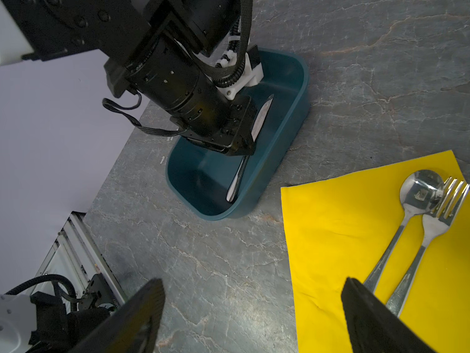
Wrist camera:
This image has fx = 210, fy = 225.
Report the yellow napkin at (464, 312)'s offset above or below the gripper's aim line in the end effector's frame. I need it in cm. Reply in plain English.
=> For the arm to point straight at the yellow napkin at (464, 312), its up/down shift in gripper coordinates is 10.5 cm down.
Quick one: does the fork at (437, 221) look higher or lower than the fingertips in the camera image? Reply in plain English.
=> In the camera image, the fork at (437, 221) appears higher than the fingertips.
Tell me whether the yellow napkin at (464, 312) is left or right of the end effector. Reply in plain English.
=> In this image, the yellow napkin at (464, 312) sits on the gripper's right.
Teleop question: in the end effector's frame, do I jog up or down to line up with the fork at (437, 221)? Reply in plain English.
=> To aim directly at the fork at (437, 221), the end effector must shift, in its own frame, down.
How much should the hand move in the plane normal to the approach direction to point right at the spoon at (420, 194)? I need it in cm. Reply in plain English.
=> In the end effector's frame, pointing the fingers straight at the spoon at (420, 194) calls for a shift of 17.7 cm right and 3.2 cm down.
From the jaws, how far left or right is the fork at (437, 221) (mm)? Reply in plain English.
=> The sideways correction needed to align the end effector with the fork at (437, 221) is 192 mm right.
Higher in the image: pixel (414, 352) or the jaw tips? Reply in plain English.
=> The jaw tips are higher in the image.
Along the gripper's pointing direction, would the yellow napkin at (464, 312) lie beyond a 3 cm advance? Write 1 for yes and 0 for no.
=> 1
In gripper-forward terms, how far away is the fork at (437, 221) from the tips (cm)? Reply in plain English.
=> To be level with the fork at (437, 221), the gripper must still advance 10.6 cm.
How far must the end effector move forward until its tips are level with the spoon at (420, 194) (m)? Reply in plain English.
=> Along the gripper's pointing direction, the spoon at (420, 194) lies ahead of the fingertips by 0.120 m.
